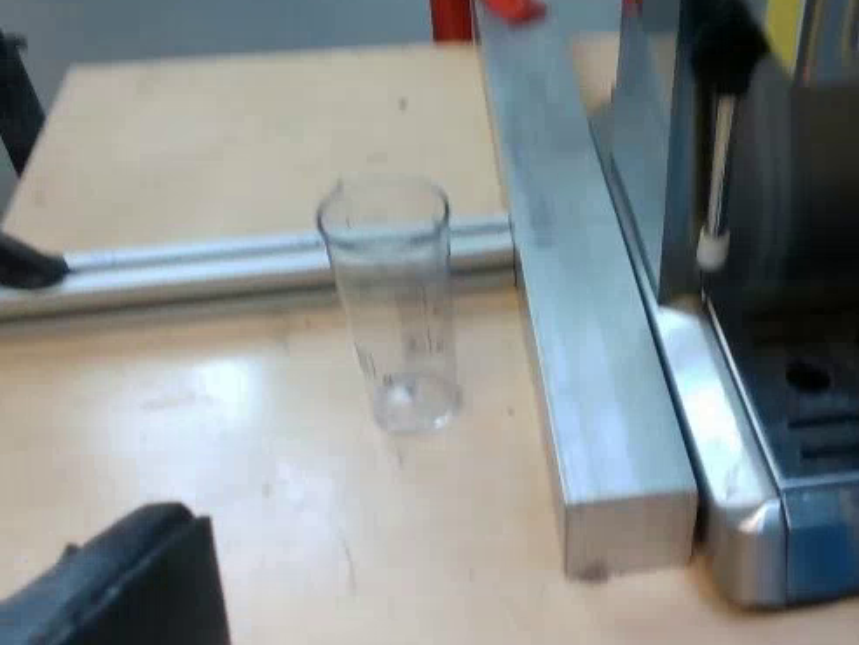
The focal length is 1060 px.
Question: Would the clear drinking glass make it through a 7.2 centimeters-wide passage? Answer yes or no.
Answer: yes

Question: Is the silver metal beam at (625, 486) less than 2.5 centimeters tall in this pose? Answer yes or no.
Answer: no

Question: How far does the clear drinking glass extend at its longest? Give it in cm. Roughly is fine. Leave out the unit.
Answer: 12

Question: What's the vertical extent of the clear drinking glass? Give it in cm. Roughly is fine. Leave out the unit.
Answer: 11

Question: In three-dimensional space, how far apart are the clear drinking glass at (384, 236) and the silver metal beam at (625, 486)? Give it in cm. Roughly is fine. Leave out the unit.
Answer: 15

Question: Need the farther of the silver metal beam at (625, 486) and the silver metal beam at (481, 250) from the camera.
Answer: silver metal beam at (481, 250)

